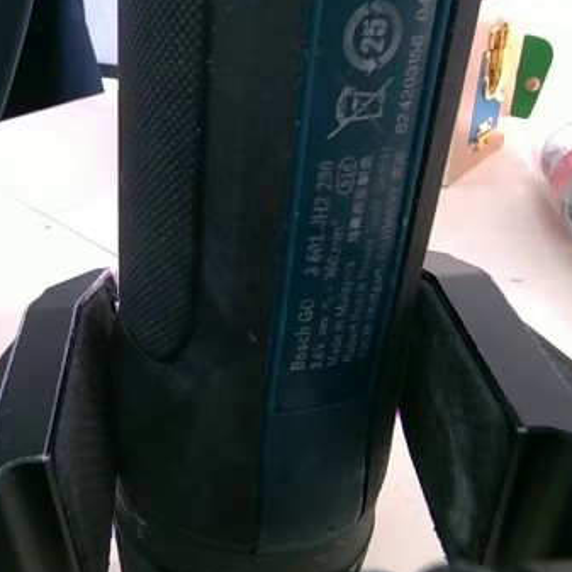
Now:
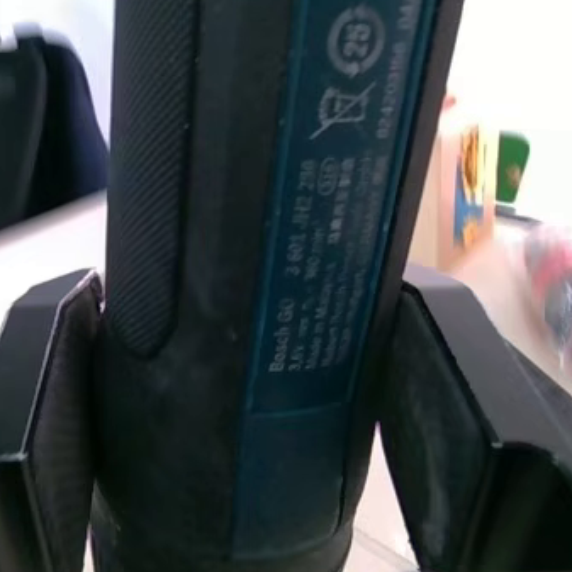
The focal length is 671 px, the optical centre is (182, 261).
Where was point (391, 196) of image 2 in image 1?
on the gripper
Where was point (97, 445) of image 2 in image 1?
on the gripper
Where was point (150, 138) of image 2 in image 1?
on the gripper
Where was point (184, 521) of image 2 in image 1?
on the gripper
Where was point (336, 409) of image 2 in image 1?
on the gripper
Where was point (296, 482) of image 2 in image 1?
on the gripper
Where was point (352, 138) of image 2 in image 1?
on the gripper
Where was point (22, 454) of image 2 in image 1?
on the gripper
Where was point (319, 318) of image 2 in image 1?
on the gripper
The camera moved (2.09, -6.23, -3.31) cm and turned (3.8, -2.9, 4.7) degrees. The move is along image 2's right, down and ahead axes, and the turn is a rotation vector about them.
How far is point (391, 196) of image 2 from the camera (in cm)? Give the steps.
Match in image 1: it moves with the camera, so can't triangulate
Depth ≈ 6.5 cm
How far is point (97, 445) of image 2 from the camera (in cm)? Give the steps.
Match in image 1: it moves with the camera, so can't triangulate
Depth ≈ 8.4 cm
